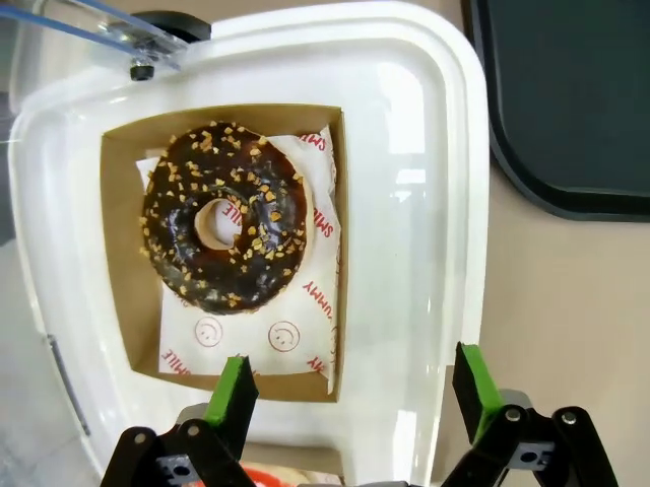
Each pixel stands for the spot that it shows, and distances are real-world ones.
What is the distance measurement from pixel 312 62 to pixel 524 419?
0.564 feet

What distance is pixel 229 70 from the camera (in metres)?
0.173

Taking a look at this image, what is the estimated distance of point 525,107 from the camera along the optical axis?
0.164 m

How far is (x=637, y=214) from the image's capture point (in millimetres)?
159

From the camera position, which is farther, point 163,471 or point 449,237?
point 449,237

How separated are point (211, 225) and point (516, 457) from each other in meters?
0.174

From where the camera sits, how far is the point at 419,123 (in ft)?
0.554

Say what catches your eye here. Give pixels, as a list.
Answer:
- donut (224,231)

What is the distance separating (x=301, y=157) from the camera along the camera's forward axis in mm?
181

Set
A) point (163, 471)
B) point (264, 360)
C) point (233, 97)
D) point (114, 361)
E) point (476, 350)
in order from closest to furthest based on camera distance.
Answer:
point (163, 471) < point (476, 350) < point (233, 97) < point (264, 360) < point (114, 361)

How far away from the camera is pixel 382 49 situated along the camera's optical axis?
6.11 inches

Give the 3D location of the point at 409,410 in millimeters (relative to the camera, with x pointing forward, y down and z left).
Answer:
(208, 100, -52)

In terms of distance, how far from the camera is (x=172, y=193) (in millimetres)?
162

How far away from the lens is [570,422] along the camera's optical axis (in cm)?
8.1

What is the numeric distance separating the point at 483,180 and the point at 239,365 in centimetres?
13.0

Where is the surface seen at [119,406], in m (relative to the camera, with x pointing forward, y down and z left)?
(0.251, 0.129, 0.169)

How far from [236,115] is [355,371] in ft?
0.504

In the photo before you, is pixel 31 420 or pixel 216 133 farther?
pixel 31 420
